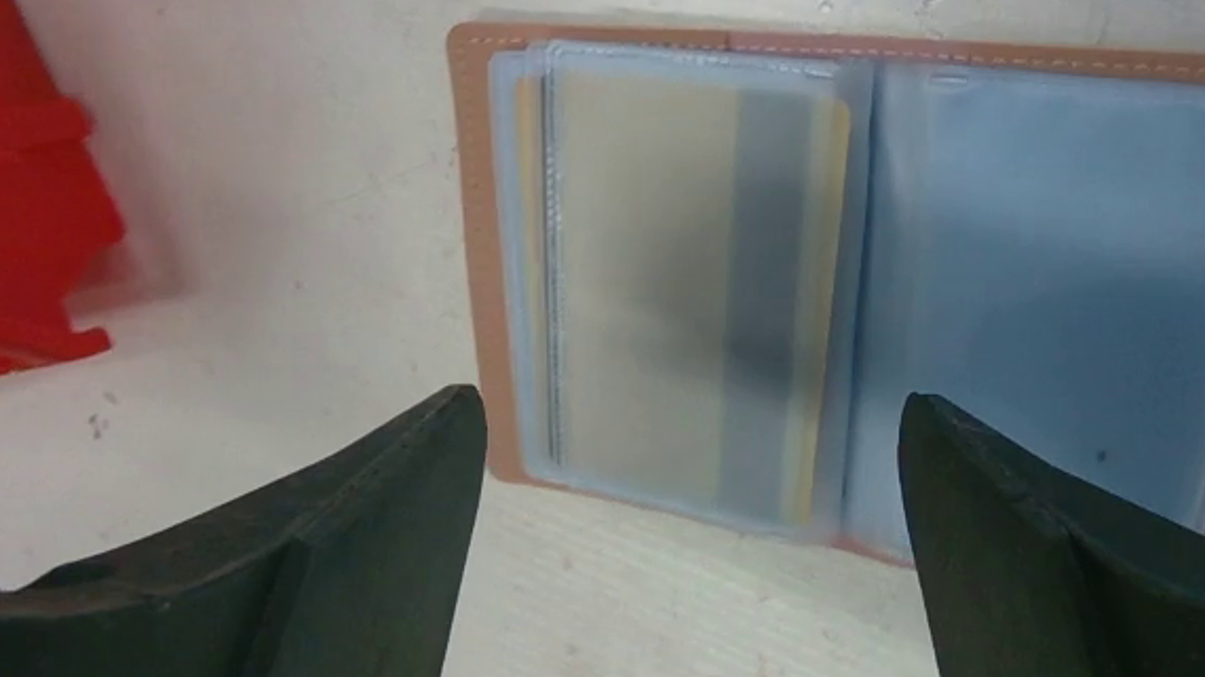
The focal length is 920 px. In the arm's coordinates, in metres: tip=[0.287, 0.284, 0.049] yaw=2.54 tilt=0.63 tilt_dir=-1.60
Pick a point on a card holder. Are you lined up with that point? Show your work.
Card holder: at (821, 224)
Where the gripper would land, going straight down: (745, 343)
Offset right in the picture: about 0.013 m
Offset up in the picture: about 0.025 m
Picture right, in the arm's axes = (cos(yaw), sin(yaw)) = (cos(2.54), sin(2.54)) = (-0.824, 0.566)
Picture up, in the arm's axes = (-sin(yaw), cos(yaw)) = (-0.566, -0.824)
Move = offset right * picture right + offset up * picture up = 0.013 * (-0.824, 0.566) + 0.025 * (-0.566, -0.824) = (-0.025, -0.013) m
Target = tip + move = (0.287, 0.284) + (-0.025, -0.013) = (0.262, 0.271) m
Distance to move = sqrt((-0.025)^2 + (-0.013)^2) = 0.028 m
Lined up (within 0.02 m)? 0.028 >= 0.02, so no
